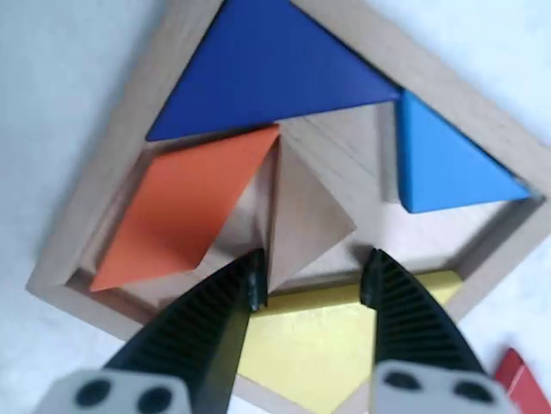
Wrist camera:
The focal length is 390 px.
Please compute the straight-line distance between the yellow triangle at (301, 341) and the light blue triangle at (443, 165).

2.8 inches

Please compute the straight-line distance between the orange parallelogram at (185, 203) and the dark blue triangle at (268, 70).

1.7 inches

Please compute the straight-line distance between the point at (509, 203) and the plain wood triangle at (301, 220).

2.6 inches

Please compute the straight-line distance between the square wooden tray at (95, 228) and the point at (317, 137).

2.8 inches

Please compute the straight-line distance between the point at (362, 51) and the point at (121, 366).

3.7 inches

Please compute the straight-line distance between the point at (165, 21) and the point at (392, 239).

3.6 inches

